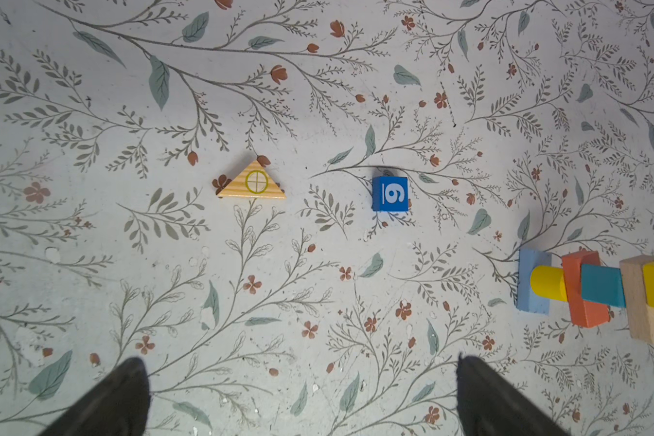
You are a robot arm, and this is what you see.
With the camera turned upside down around its lens axis, which side of the wooden triangle at (x=254, y=185) would the blue cube at (x=390, y=187) be on, right or left? Answer in JSON.
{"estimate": "left"}
To avoid crossing, the arm entering from the image's right edge should take which object, the wooden triangle at (x=254, y=185) or the blue cube at (x=390, y=187)? Answer in JSON.
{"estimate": "the blue cube"}
